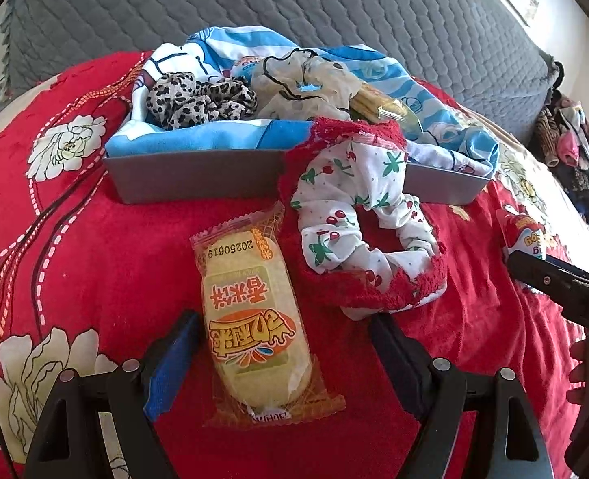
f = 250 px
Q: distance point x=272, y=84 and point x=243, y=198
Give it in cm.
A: ~9.0 cm.
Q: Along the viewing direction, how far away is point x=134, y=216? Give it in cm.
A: ~13.2 cm.
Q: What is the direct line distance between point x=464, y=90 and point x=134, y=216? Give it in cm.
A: ~93.8 cm.
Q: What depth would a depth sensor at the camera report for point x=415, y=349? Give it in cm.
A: ~7.9 cm.
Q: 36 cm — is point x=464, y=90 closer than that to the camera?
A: No.
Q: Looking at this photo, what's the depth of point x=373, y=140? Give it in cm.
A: ~10.6 cm.
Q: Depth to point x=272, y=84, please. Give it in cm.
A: ~15.9 cm.
